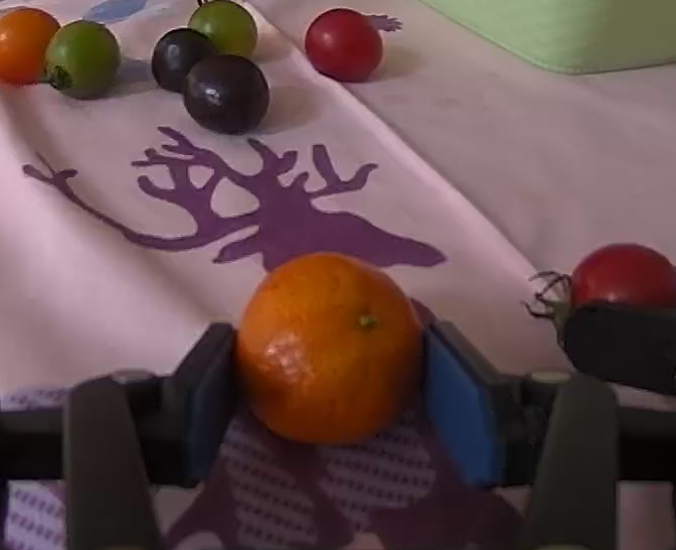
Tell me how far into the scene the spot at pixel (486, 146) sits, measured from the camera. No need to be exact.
0.26 m.

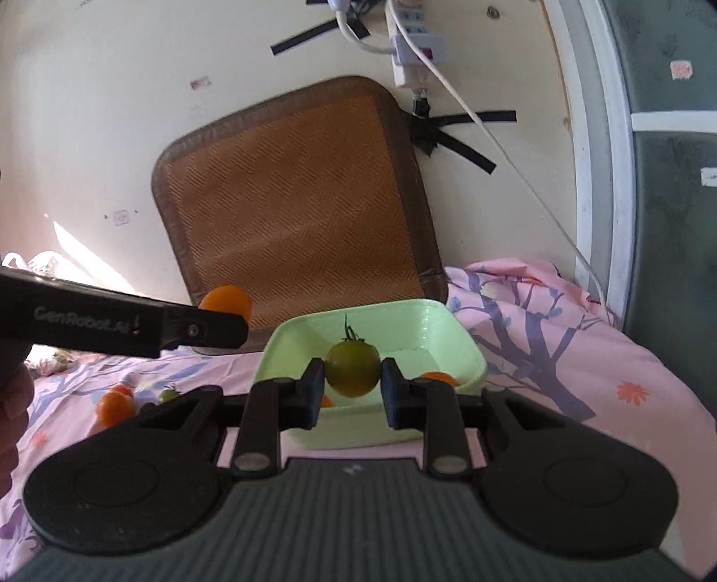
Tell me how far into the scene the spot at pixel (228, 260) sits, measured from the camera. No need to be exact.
0.47 m.

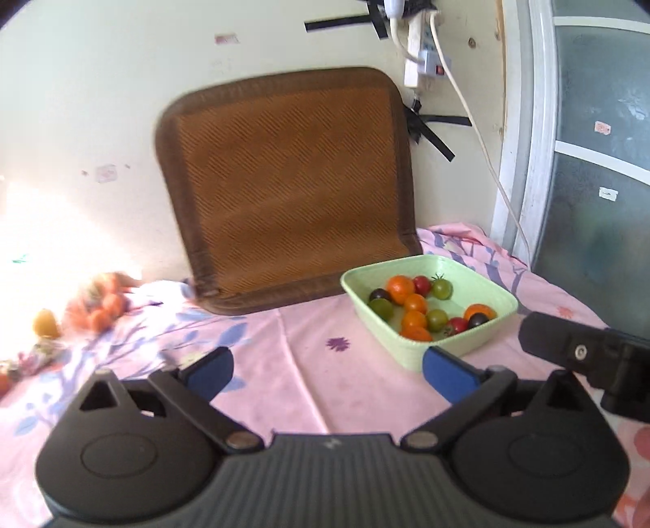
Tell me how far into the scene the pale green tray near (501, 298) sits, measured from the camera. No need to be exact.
0.33 m.

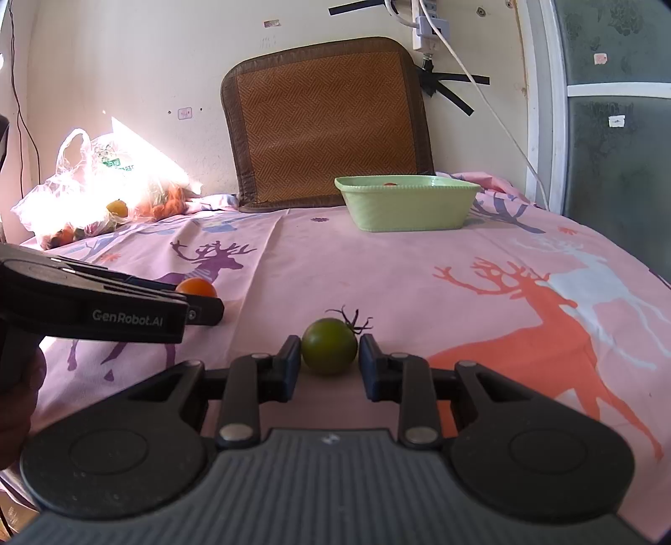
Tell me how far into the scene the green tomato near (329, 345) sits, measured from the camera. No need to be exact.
0.13 m.

